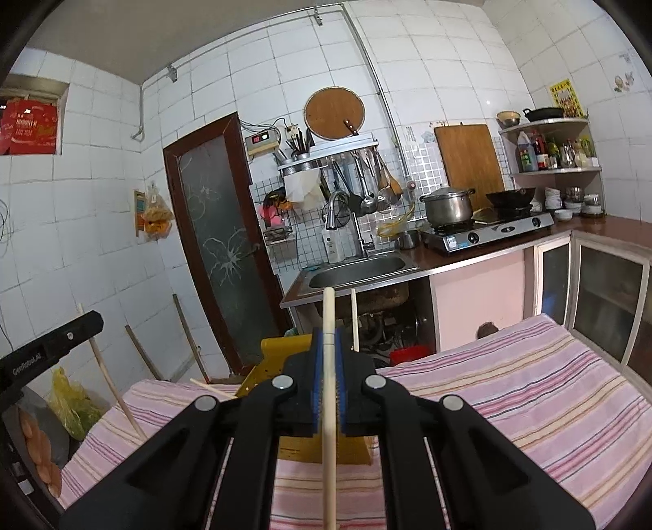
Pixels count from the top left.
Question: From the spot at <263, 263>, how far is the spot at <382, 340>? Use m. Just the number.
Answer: 0.88

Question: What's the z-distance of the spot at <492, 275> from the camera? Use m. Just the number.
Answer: 0.98

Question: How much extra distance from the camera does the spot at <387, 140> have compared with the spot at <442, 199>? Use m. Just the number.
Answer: 0.31

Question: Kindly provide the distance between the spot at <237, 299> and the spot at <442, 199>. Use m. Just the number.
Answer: 1.43

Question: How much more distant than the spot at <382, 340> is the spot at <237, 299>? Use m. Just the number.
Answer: 0.31

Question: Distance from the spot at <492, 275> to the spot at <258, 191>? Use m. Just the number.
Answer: 1.39

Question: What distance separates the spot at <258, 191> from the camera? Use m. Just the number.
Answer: 1.48

